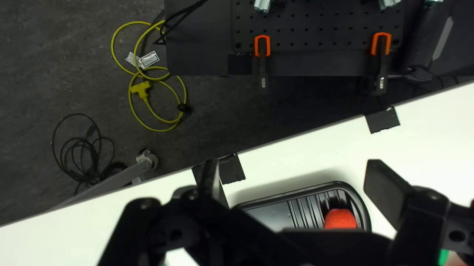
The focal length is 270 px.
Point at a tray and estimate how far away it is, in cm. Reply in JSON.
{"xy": [266, 213], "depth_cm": 53.9}
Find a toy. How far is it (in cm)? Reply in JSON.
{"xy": [340, 218], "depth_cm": 47.0}
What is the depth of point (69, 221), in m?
0.64
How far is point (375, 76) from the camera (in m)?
0.48
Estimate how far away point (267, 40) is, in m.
0.49
